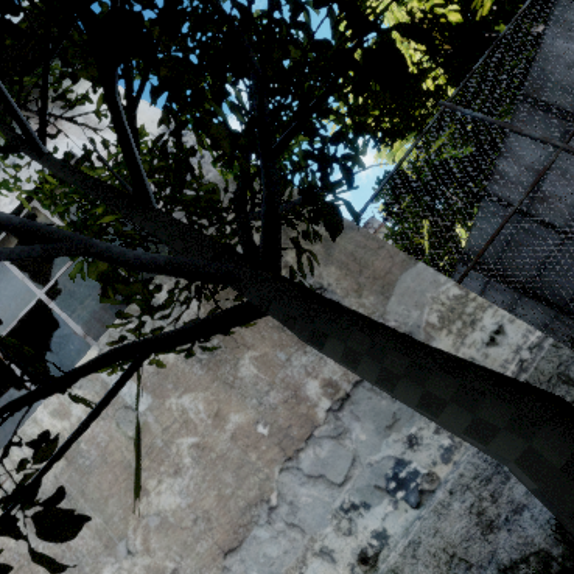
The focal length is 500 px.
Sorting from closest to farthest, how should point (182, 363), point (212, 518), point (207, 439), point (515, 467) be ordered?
1. point (515, 467)
2. point (212, 518)
3. point (207, 439)
4. point (182, 363)

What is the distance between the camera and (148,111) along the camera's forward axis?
742 centimetres

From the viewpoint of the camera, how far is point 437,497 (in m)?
4.80

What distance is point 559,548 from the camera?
451cm

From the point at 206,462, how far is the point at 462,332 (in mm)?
3063

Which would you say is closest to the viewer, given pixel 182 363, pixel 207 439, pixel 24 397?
pixel 24 397

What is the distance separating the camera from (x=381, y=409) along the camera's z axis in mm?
5199

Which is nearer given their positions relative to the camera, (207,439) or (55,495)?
(55,495)

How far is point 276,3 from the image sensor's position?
12.1ft

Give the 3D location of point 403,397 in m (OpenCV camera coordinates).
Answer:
(0.46, 0.45, 2.04)

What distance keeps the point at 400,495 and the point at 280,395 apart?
1542 millimetres

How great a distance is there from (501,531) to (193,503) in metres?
2.97

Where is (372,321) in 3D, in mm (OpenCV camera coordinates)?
(360, 155, 2192)

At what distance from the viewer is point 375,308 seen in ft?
18.6

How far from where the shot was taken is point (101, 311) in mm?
9885

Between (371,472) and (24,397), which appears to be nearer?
(24,397)

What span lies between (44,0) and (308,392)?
4116 mm

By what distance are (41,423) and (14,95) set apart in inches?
154

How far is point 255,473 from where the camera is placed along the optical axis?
16.8 feet

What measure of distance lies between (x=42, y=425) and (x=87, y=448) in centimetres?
70

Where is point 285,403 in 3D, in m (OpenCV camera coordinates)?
(-0.04, 1.28, 5.37)

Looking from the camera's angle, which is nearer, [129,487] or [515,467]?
[515,467]

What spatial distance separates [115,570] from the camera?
490cm
